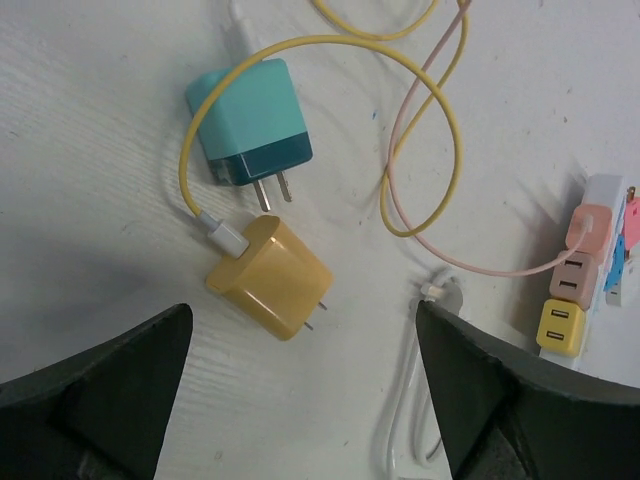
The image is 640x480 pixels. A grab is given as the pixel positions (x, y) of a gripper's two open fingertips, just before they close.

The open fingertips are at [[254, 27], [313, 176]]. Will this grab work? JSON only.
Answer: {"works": true}

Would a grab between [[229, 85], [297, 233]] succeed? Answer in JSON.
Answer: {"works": false, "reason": "too_narrow"}

